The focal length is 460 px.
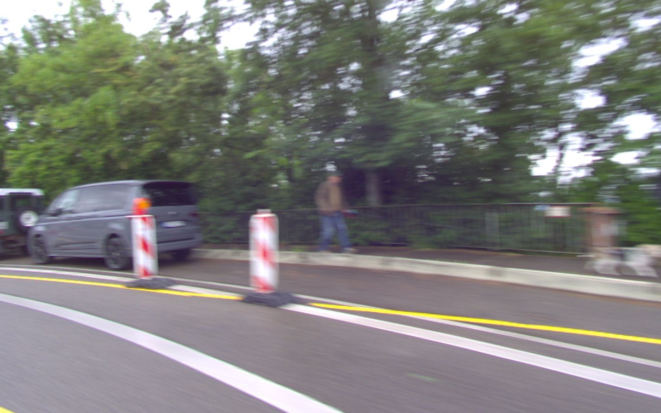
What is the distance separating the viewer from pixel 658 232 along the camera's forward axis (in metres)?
8.78

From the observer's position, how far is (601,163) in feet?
36.8

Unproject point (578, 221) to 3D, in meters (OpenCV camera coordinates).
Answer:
(4.78, 0.28, 9.08)

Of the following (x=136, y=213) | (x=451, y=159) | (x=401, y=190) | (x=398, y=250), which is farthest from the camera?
(x=401, y=190)

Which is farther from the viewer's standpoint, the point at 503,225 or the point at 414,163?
the point at 414,163

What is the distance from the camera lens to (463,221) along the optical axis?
10.2 m

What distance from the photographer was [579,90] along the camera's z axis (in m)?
10.6

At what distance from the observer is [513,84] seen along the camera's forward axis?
8.93m

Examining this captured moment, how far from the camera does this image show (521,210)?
976 cm

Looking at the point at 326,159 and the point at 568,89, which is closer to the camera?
the point at 568,89

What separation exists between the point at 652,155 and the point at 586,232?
323 cm

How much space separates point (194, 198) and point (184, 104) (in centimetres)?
370

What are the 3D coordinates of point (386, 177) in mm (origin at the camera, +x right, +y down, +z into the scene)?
(1501, -753, 12286)

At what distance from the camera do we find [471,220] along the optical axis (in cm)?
1003

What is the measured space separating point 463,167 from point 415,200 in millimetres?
1886

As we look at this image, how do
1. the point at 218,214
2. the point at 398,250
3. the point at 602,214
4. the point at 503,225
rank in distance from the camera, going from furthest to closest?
the point at 218,214
the point at 398,250
the point at 503,225
the point at 602,214

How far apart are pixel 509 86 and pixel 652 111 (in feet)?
14.1

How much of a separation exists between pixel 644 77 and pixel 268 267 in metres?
8.91

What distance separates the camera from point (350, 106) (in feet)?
29.9

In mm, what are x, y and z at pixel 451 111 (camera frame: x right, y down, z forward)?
(2021, -1542, 7733)

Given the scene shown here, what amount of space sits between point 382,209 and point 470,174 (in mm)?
2531

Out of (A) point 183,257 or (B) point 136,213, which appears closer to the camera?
(B) point 136,213

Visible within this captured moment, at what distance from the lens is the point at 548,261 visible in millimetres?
8973
